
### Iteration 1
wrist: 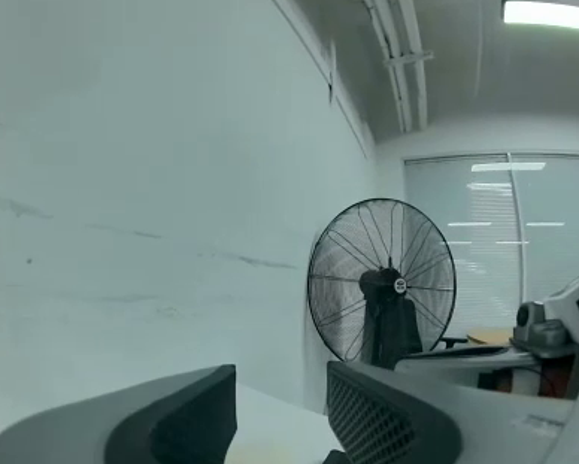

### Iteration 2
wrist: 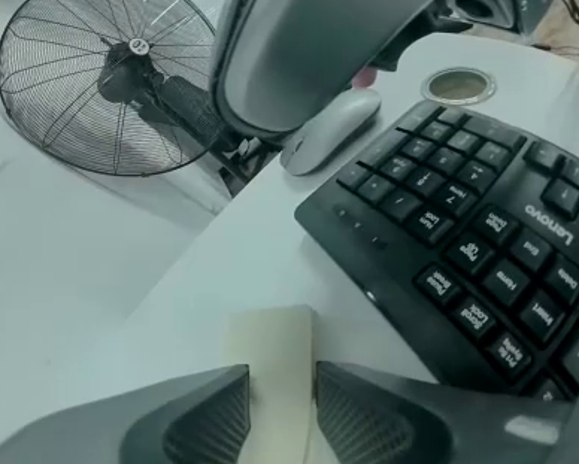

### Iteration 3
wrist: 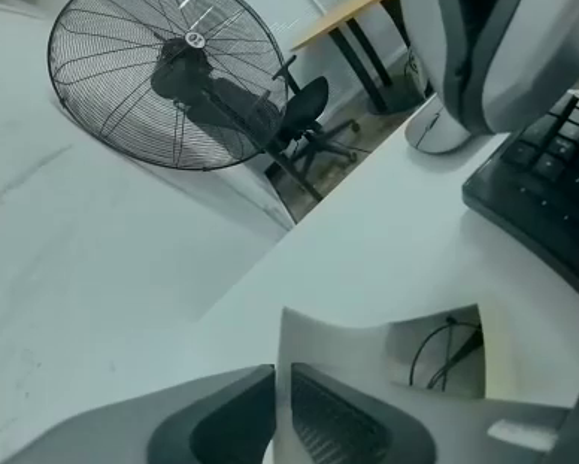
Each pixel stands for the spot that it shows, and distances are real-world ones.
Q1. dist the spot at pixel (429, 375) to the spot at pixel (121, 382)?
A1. around 9.8 inches

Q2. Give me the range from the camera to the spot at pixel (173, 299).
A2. around 11.1 inches

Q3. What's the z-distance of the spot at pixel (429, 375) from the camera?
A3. around 3.8 inches

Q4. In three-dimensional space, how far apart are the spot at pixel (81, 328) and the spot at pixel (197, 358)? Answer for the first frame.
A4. around 9.4 inches

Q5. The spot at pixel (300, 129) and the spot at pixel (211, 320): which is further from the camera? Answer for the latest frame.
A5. the spot at pixel (300, 129)

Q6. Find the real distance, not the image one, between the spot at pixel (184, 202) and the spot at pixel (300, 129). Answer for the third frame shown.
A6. around 44.8 inches

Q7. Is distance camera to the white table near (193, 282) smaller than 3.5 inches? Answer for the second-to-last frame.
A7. no

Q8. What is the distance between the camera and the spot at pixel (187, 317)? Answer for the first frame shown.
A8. around 15.4 inches

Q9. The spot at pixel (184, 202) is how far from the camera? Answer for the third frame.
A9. around 20.2 inches

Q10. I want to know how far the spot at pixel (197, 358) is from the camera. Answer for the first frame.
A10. around 15.6 inches

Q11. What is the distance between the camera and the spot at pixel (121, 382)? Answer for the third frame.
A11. around 5.9 inches

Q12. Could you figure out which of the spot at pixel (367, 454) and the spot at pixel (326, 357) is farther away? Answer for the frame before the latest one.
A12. the spot at pixel (326, 357)

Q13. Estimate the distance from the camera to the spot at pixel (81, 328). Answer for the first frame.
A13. around 9.0 inches

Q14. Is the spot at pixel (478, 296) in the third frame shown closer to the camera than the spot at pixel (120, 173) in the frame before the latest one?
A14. yes

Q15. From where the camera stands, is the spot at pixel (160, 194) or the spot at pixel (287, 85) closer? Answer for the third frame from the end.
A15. the spot at pixel (160, 194)

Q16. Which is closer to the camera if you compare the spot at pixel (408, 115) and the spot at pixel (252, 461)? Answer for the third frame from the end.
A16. the spot at pixel (252, 461)

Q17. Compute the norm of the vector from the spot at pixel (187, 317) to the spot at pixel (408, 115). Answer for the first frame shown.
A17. around 97.0 inches

